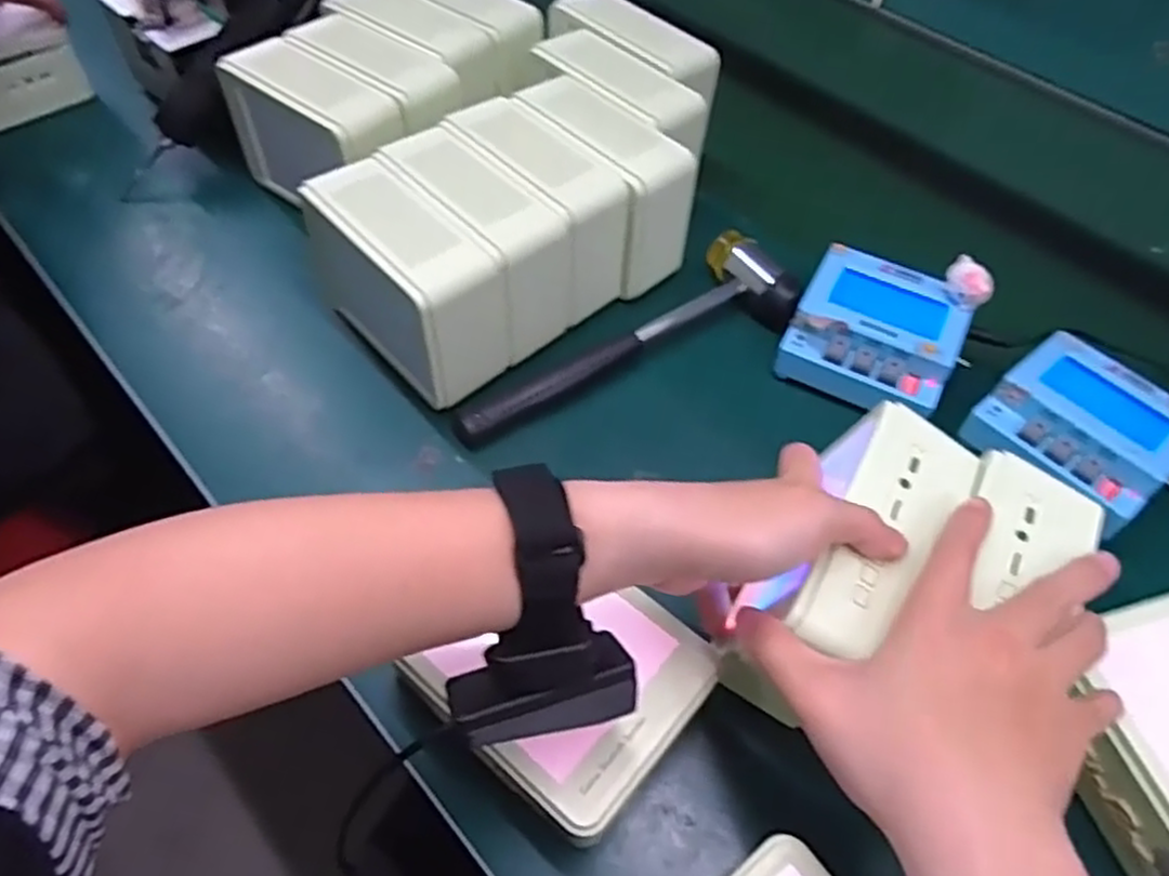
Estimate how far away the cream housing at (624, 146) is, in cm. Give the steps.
Edge pixels: (563, 74), (671, 275)
Physical span ≈ 16.5 cm
Apparent span = √((671 − 563)² + (275 − 74)²) = 228 px
Focal length ≈ 780 px
Distance from the camera = focal length × physical span ÷ apparent span = 780 × 16.5 ÷ 228 = 56.4 cm
